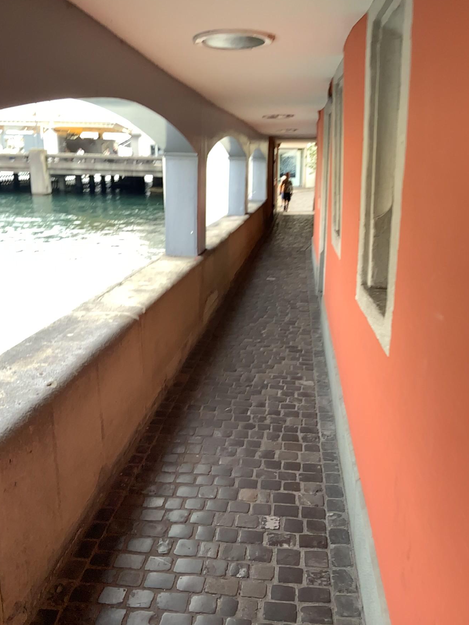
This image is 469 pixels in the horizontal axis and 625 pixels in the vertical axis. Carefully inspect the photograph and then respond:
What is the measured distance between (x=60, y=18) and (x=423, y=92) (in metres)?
1.44

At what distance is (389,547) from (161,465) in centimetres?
145

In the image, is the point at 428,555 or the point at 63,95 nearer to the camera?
the point at 428,555

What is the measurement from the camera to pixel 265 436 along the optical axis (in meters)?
3.12

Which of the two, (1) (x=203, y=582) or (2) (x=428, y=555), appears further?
(1) (x=203, y=582)

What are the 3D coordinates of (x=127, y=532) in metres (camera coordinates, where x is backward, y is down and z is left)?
(-2.32, 0.89, 0.44)

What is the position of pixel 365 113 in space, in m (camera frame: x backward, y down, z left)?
(-2.35, -0.83, -0.55)

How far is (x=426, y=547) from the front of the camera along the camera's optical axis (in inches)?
45.2

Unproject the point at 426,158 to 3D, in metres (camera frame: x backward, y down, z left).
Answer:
(-1.24, -0.34, -0.42)

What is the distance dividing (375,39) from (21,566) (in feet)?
7.47

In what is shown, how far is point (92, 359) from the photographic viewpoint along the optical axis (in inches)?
95.5

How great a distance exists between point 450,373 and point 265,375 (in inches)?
117

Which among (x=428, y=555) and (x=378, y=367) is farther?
(x=378, y=367)

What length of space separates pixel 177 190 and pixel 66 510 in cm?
323

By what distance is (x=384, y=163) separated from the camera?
7.16 ft

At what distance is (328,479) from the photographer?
2.71 metres

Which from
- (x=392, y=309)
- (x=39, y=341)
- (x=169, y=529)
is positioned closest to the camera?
(x=392, y=309)

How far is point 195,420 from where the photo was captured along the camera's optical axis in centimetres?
331

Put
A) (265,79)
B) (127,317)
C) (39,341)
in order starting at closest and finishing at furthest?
(39,341) < (127,317) < (265,79)

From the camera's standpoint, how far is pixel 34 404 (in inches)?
76.3

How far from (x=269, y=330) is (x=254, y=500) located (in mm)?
2489

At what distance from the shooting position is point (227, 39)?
2.66 m

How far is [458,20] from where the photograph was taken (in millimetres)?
987
